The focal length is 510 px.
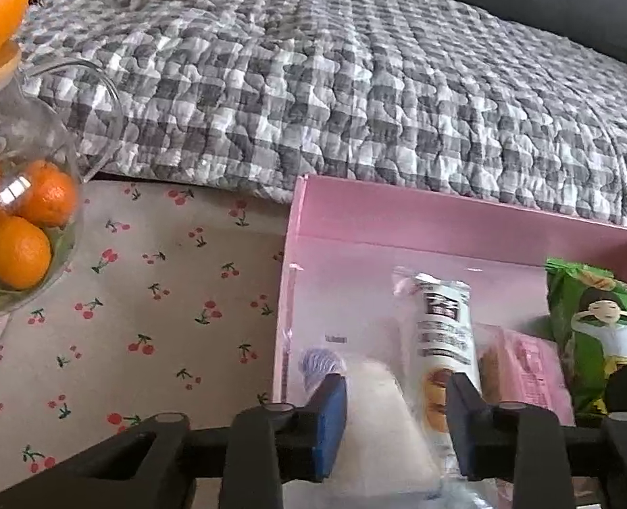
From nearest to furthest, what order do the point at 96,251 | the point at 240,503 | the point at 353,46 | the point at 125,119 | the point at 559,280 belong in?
the point at 240,503 < the point at 559,280 < the point at 96,251 < the point at 125,119 < the point at 353,46

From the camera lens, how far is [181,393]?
222 mm

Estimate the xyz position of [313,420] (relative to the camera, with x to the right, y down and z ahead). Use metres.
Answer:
(-0.001, 0.037, 0.107)

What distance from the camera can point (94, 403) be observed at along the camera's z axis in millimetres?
212

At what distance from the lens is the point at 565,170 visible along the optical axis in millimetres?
324

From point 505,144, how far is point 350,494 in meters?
0.263

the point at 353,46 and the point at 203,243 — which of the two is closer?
the point at 203,243

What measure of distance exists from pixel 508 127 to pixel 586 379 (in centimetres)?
19.8

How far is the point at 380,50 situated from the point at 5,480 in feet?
1.247

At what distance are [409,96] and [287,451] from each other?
290 millimetres

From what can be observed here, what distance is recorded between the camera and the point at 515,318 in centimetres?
27.7

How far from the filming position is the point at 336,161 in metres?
0.312

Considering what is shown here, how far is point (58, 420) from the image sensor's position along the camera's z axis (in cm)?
20.2

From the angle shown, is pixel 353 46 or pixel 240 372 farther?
pixel 353 46

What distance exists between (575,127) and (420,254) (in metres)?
0.176

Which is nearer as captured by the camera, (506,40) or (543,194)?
(543,194)

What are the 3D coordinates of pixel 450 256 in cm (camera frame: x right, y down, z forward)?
(8.6, 0.1, 31.0)

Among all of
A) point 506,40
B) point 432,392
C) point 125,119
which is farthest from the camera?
point 506,40

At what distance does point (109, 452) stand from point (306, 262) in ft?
0.705

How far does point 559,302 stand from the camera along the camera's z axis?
0.255m

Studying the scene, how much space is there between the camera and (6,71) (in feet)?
0.660

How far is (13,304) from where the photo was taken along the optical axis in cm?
24.4

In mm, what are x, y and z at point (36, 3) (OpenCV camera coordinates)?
(-362, -311, 506)
